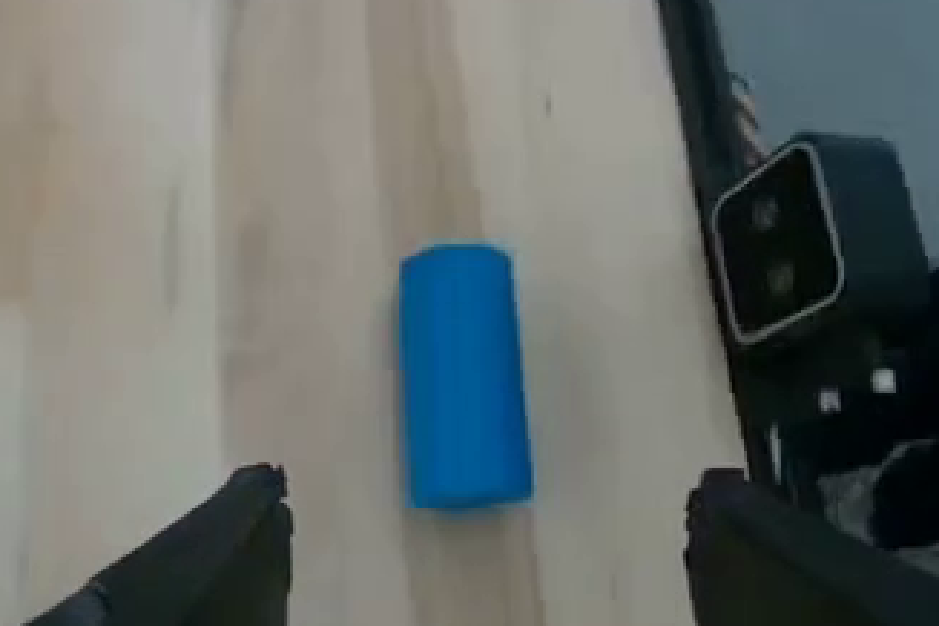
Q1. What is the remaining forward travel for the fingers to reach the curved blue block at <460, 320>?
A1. I'd say 11.4 cm.

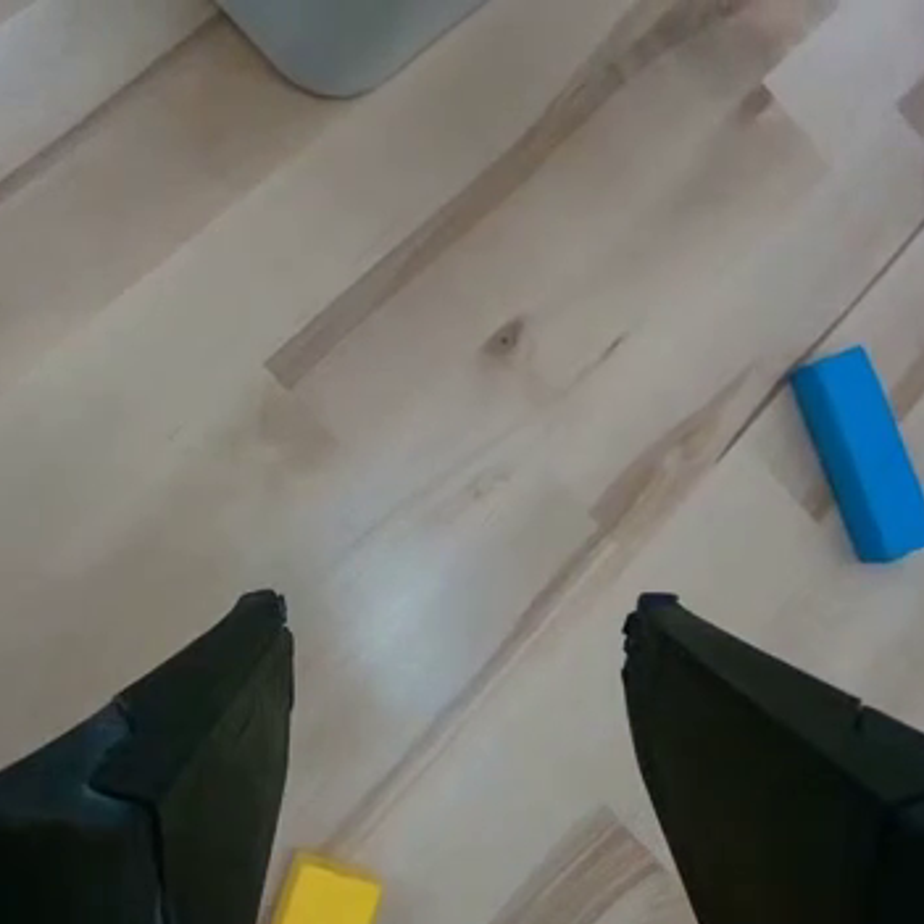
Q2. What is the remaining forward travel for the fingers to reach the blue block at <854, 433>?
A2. I'd say 19.1 cm.

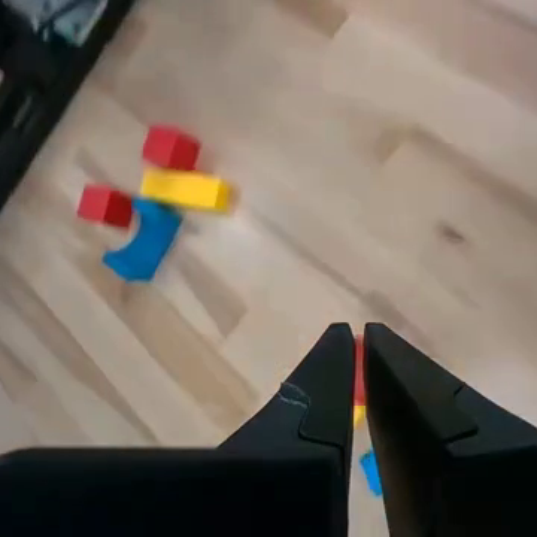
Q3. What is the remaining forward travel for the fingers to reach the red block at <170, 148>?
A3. I'd say 28.7 cm.

